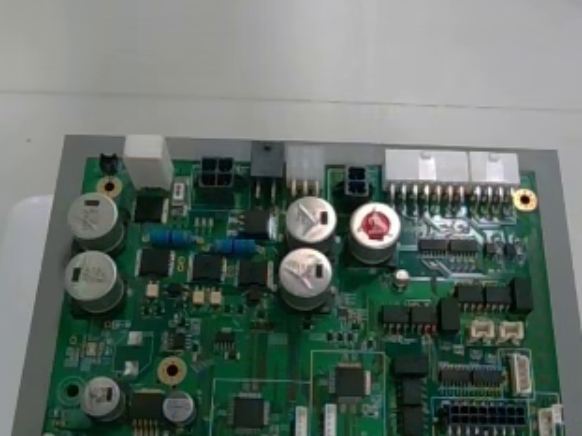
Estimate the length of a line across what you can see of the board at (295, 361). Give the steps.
True size: about 17.2 cm
Edges: (56, 353), (557, 371)
Size in pixels = sqrt((557 - 56)^2 + (371 - 353)^2) = 501 px
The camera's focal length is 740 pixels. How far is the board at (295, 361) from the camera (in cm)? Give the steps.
Distance from the camera = focal length * true size / size in pixels = 740 * 17.2 / 501 = 25.4 cm
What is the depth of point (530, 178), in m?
0.282
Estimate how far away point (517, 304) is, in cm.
25.8
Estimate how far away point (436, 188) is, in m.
0.274
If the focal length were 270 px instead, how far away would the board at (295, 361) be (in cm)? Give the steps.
Distance from the camera = focal length * true size / size in pixels = 270 * 17.2 / 501 = 9.3 cm
